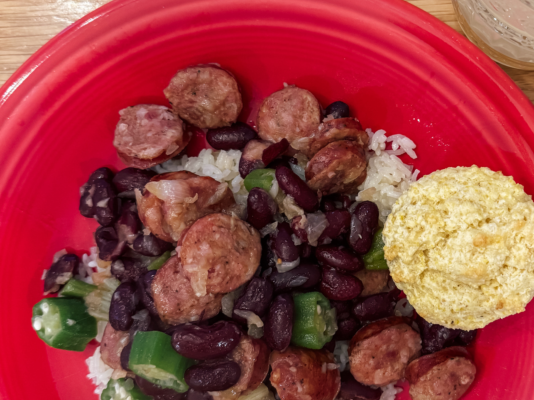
**Longest visible extent of the sliced sausage at (x=182, y=202)?**
3.9cm

**Tell me the distance between the camera and the sliced sausage at (x=182, y=202).**
29.5cm

